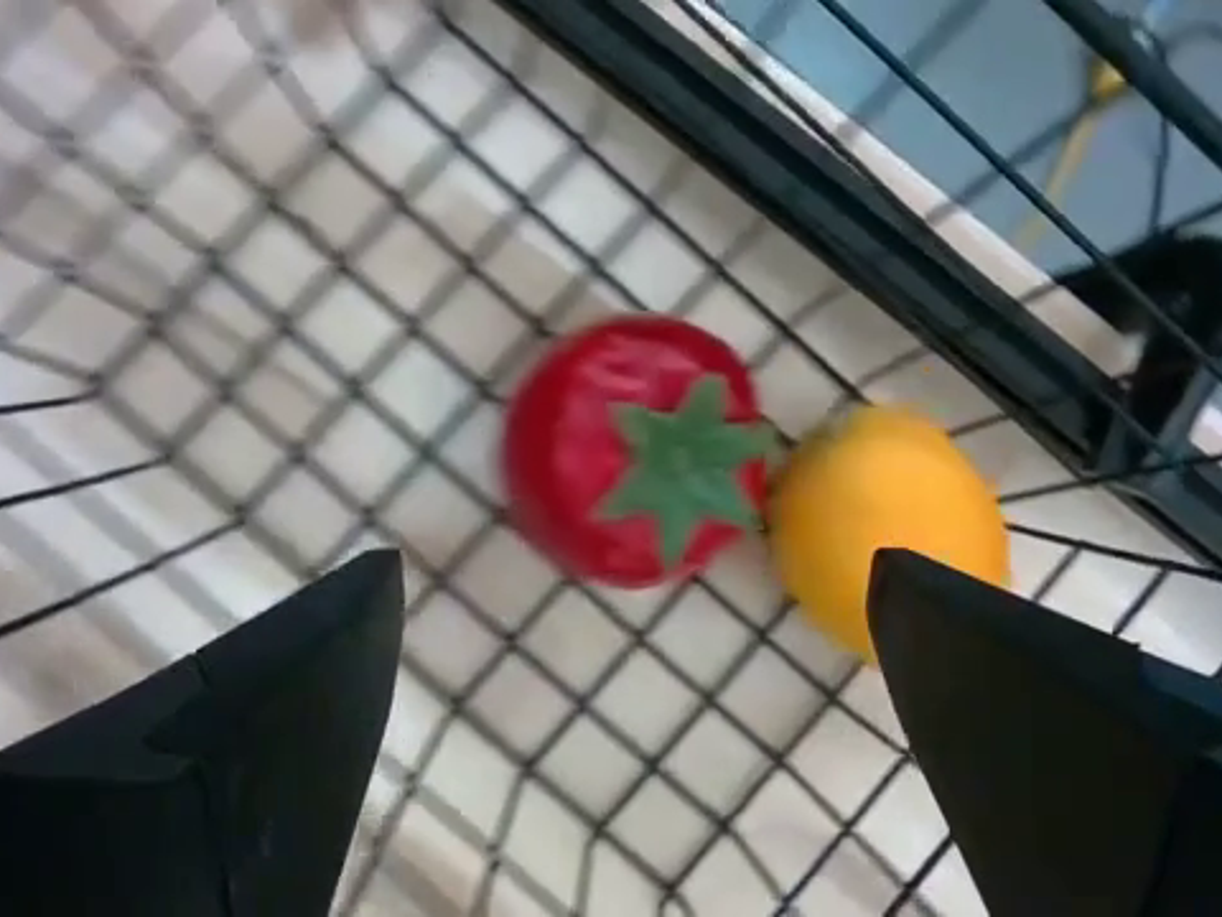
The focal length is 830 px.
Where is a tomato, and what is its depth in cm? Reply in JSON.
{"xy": [637, 431], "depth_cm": 18.7}
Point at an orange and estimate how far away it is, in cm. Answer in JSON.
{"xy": [879, 485], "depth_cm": 20.1}
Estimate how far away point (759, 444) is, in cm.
19.6
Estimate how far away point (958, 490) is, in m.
0.208
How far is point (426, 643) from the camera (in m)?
0.246
